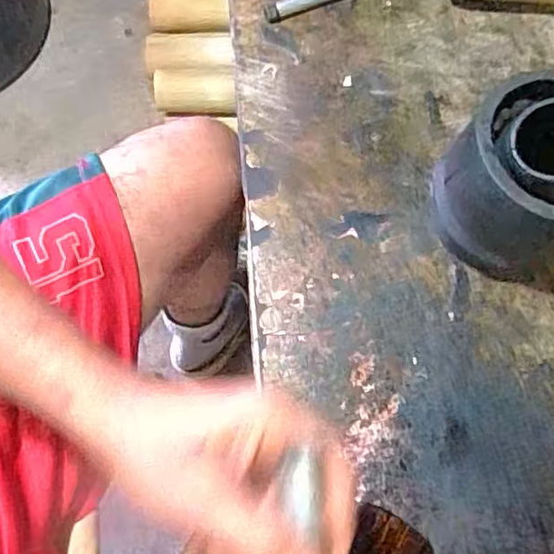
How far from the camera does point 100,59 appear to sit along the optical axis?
42.61 inches

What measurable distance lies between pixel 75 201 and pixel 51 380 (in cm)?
21.7

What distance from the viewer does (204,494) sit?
9.68 inches

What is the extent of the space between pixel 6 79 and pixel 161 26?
11.53 inches

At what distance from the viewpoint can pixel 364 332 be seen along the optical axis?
1.397 ft

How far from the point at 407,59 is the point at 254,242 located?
0.667 ft

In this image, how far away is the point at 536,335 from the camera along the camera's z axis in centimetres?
43.4

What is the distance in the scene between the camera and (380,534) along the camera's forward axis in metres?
0.339

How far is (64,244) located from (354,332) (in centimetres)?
23.1

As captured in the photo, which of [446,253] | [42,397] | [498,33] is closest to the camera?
[42,397]

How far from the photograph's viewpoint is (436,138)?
0.473 m

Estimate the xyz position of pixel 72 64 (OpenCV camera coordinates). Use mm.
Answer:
(-379, -392, 1084)

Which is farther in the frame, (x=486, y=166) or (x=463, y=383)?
(x=463, y=383)

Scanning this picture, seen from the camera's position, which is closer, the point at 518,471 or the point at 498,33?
the point at 518,471

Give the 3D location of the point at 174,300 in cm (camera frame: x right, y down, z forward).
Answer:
(-9.6, 2.1, 54.5)

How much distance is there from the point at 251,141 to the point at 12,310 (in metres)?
0.241

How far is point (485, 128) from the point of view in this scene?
0.368m

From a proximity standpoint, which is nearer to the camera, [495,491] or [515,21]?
[495,491]

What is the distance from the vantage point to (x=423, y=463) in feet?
1.323

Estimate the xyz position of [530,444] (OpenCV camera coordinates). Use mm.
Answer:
(171, 114, 410)

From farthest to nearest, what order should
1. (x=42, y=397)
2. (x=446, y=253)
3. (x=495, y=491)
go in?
1. (x=446, y=253)
2. (x=495, y=491)
3. (x=42, y=397)

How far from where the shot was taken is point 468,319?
17.11 inches
